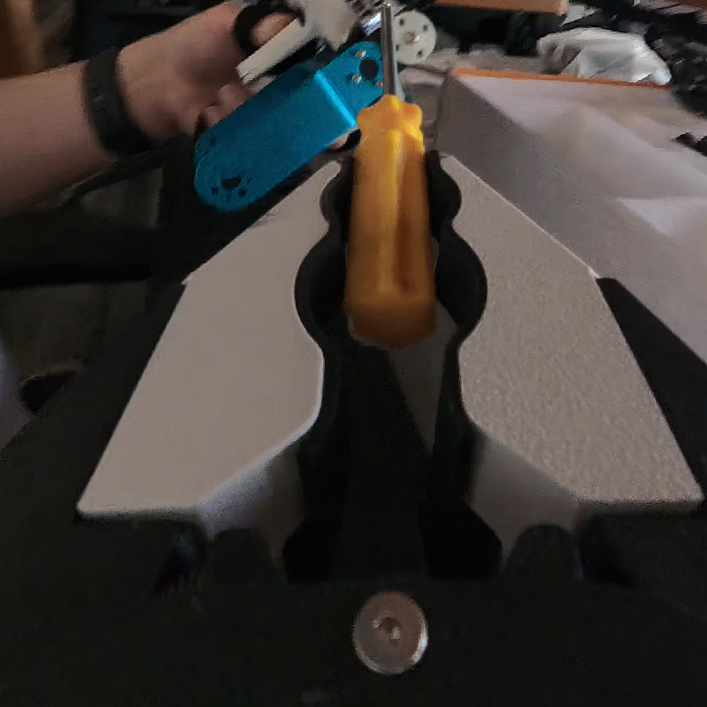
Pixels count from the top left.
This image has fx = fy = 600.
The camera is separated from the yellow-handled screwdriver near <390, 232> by 112 millimeters.
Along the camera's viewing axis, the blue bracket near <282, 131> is 220 millimeters out.
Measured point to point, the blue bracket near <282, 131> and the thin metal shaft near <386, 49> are 50 millimeters apart.
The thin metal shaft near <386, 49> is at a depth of 206 millimeters.
